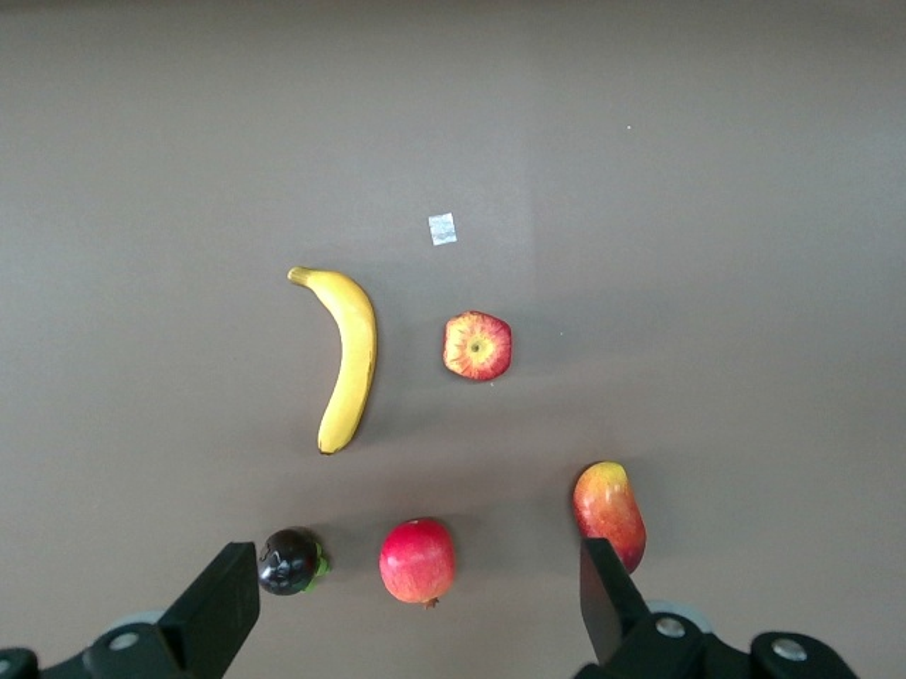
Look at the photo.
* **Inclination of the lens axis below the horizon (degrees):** 86
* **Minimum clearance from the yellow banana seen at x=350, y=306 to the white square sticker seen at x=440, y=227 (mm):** 86
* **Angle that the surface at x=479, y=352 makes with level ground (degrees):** 3
